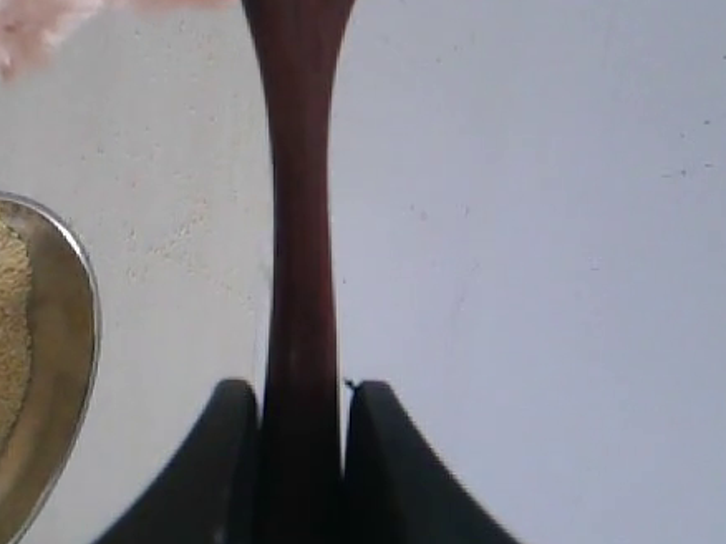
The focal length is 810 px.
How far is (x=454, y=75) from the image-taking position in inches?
20.14

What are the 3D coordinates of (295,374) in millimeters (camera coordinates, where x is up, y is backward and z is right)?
(-13, -102, -8)

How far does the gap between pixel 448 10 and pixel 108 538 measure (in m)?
0.47

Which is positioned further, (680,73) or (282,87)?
(680,73)

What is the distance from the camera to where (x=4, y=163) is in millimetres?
327

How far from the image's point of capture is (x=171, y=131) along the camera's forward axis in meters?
0.44

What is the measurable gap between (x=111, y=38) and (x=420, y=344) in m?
0.30

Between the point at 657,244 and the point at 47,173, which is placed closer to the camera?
the point at 47,173

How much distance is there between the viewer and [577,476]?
1.849ft

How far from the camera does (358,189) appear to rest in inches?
22.06

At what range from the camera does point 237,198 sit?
0.54 metres

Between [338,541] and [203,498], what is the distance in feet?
0.08

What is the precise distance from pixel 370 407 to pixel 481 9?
430 mm

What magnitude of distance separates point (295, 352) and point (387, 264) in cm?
46.8

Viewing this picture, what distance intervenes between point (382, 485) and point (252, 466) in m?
0.02

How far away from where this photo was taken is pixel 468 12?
0.50 metres

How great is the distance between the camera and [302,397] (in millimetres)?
102

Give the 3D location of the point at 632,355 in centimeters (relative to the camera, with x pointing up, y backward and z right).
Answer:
(-5.1, -52.5, 16.5)

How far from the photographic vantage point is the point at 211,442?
0.315 feet

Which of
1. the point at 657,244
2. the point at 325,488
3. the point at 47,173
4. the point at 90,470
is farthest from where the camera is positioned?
the point at 657,244

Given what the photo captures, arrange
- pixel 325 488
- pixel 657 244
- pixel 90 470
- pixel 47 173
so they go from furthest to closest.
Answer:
pixel 657 244
pixel 90 470
pixel 47 173
pixel 325 488

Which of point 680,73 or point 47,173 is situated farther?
point 680,73

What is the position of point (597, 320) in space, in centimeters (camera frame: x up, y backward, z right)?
(-3.0, -52.6, 14.6)
